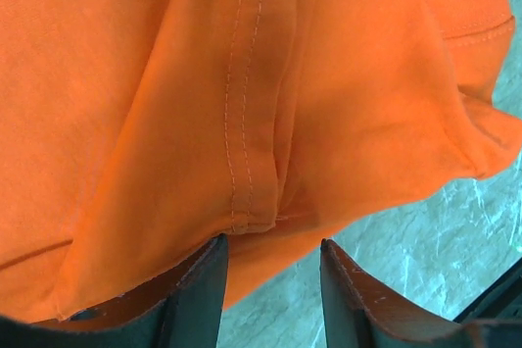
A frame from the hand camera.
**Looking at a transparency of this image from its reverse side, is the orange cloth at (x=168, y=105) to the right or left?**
Right

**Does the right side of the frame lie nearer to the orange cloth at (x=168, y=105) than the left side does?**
No

